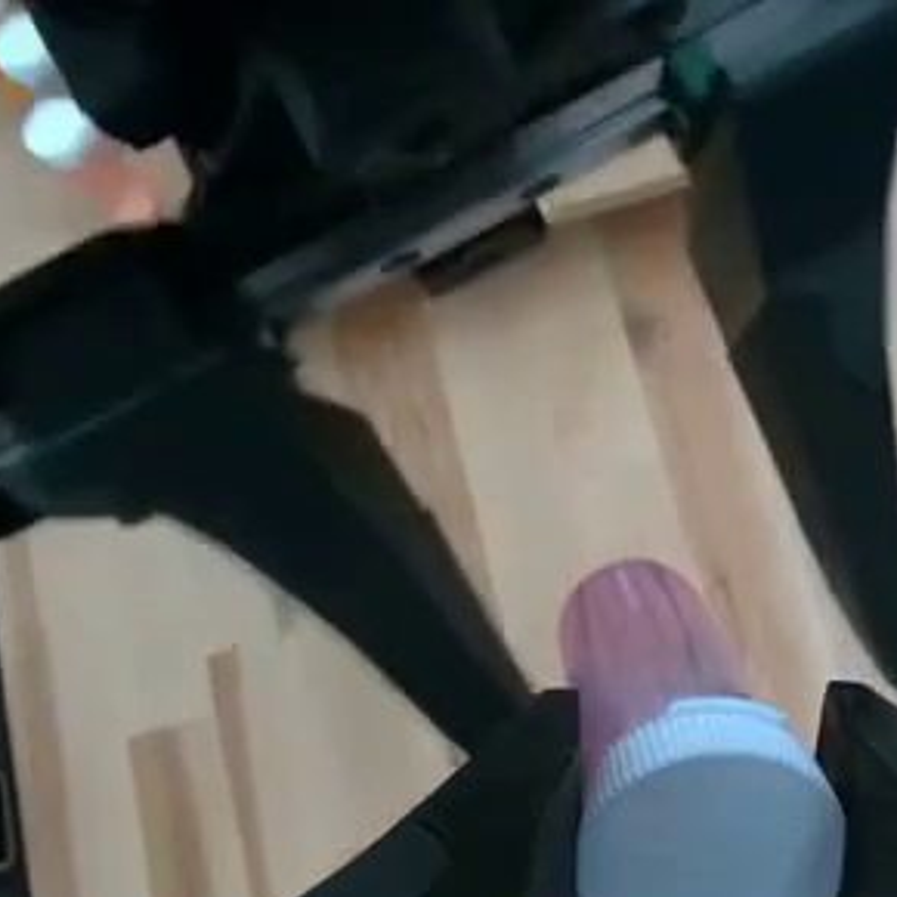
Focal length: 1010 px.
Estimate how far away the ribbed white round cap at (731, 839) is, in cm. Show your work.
Actual size ≈ 2.4 cm
Edge pixels: (579, 839), (842, 839)
Size in pixels = 842 - 579 = 263 px
Depth = focal length × actual size / size in pixels = 1010 × 2.4 / 263 = 9.2 cm
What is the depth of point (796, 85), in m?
0.109
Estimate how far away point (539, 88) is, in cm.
12.0
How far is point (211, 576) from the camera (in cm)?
45.7
